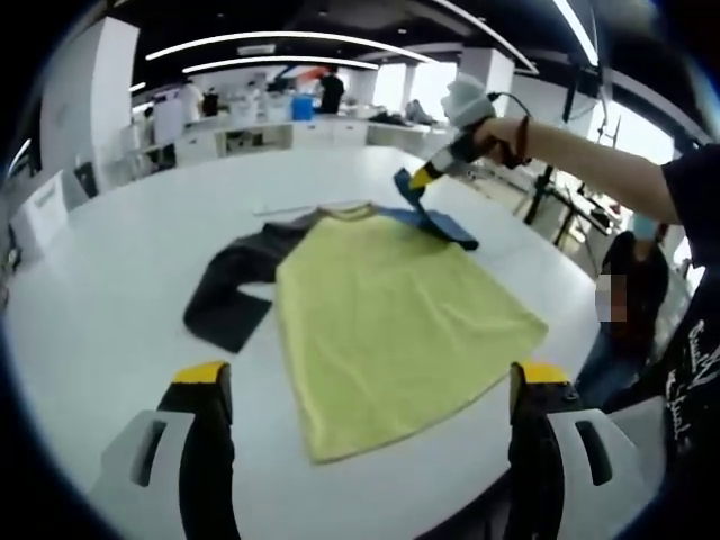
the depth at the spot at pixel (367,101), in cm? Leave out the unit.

521.2

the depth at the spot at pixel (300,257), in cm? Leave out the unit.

36.1

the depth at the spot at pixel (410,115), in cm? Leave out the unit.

398.8

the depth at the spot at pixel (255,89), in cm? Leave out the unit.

423.4

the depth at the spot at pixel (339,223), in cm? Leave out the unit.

44.8

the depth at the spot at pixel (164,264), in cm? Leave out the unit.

29.9

